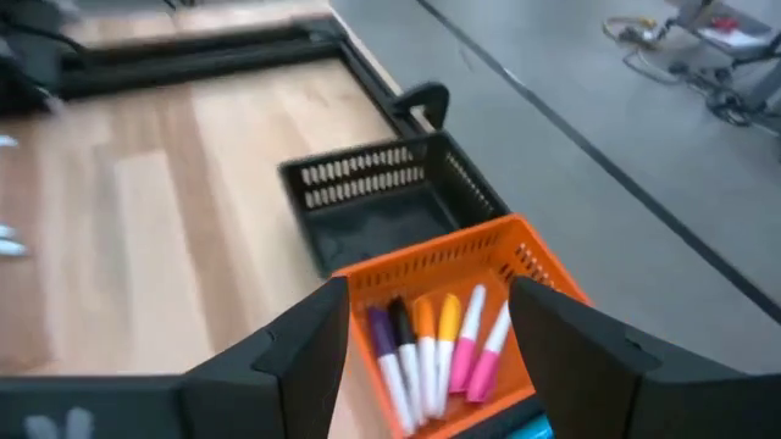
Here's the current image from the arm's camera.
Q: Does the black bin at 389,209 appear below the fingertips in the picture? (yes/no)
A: No
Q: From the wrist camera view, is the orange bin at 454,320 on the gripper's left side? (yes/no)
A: No
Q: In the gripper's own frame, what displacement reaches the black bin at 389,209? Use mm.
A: Left by 13 millimetres, down by 62 millimetres and forward by 249 millimetres
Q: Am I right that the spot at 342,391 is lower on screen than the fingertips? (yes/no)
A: Yes
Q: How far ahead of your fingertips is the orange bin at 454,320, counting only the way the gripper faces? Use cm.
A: Approximately 14.9 centimetres
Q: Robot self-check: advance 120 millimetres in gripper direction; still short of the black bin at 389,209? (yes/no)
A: Yes
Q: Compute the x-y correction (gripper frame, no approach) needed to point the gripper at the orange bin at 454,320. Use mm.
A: Right by 35 millimetres and down by 113 millimetres
